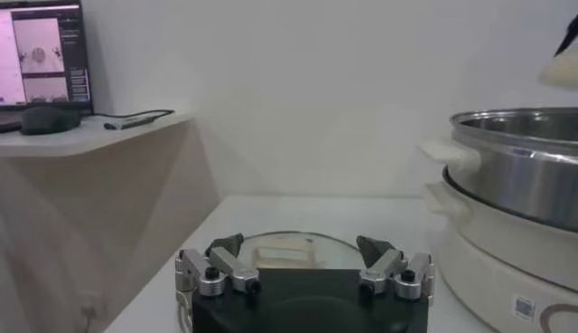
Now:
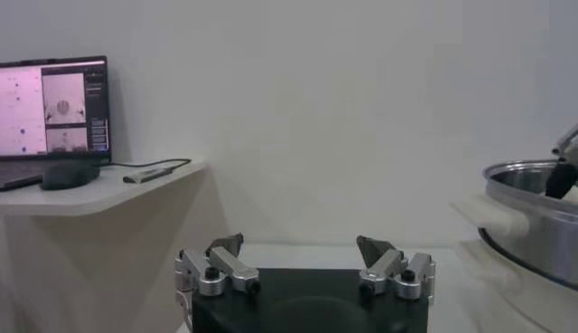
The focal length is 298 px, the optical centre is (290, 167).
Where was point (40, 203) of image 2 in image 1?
[22, 144]
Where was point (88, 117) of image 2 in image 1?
[66, 66]
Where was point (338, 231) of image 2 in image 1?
[318, 182]
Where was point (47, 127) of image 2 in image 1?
[23, 76]
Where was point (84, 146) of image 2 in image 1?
[64, 96]
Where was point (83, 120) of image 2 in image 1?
[61, 69]
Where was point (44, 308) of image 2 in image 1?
[38, 256]
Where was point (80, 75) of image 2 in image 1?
[54, 20]
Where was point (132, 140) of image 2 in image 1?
[114, 91]
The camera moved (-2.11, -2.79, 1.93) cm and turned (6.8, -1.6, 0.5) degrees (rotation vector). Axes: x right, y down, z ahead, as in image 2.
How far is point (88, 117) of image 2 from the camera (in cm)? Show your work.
Same point in image 1: (66, 66)
Lens distortion: small
Without the rotation = (66, 66) rotated by (-6.8, 1.6, -0.5) degrees = (85, 107)
Disparity in y = 107 - 117 = -10 px
Pixels from centre = 107 - 167 = -60 px
Depth = (focal length * move down - pixels from centre * move ahead) / disparity = (298 * (-2.79) - (-60) * 1.93) / (-10) = (-831.42 - (-115.8)) / (-10) = -715.62 / (-10) = 71.6 cm
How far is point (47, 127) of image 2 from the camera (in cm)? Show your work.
Same point in image 1: (23, 76)
Lens distortion: small
Without the rotation = (23, 76) rotated by (-6.8, 1.6, -0.5) degrees = (44, 117)
Disparity in y = 117 - 127 = -10 px
Pixels from centre = 117 - 167 = -50 px
Depth = (focal length * move down - pixels from centre * move ahead) / disparity = (298 * (-2.79) - (-50) * 1.93) / (-10) = (-831.42 - (-96.5)) / (-10) = -734.92 / (-10) = 73.5 cm
